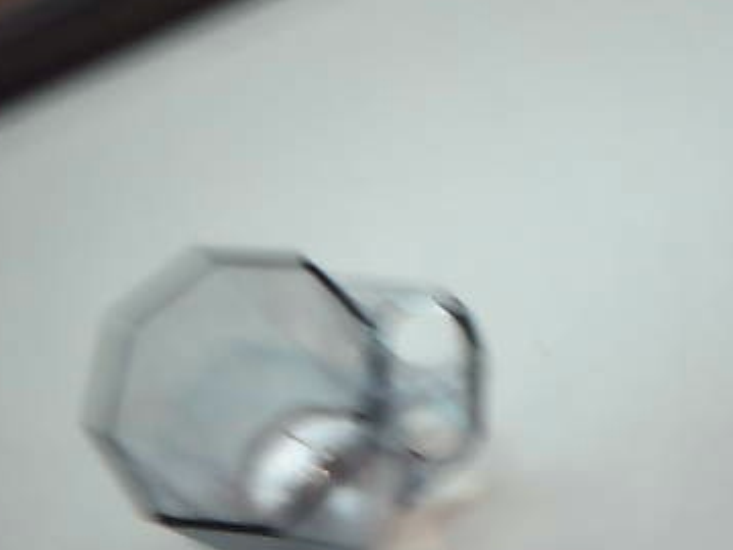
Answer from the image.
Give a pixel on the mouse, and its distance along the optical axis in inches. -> Not found.
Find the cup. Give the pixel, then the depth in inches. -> (x=269, y=408), 14.0 inches
